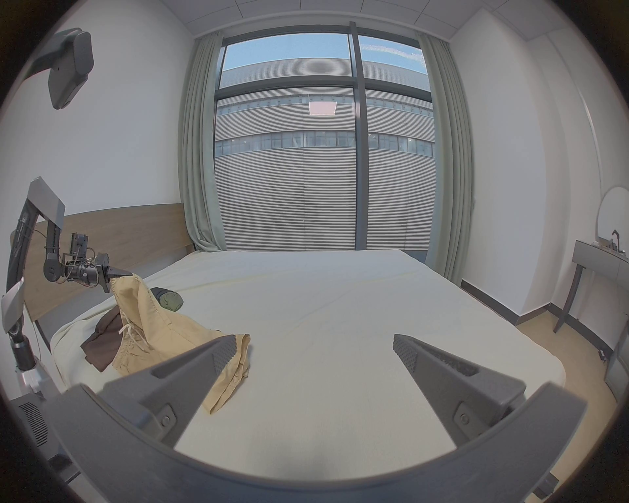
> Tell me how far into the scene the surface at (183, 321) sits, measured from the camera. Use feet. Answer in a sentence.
From where the picture was taken, the surface at (183, 321) is about 1.2 feet away.
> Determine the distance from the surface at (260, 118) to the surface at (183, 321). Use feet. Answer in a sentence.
The actual distance between the surface at (260, 118) and the surface at (183, 321) is close to 5.5 feet.
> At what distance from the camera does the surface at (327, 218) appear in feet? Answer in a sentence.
Measured from the camera, the surface at (327, 218) is 5.1 feet away.
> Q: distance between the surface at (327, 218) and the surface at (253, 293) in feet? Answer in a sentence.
The vector from the surface at (327, 218) to the surface at (253, 293) has a length of 3.3 feet.
